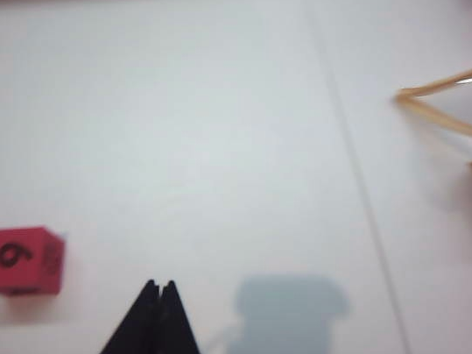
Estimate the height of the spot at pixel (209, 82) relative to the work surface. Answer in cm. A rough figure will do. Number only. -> 0
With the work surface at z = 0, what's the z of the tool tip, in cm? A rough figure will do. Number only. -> 28
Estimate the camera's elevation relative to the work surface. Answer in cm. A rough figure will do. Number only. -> 38
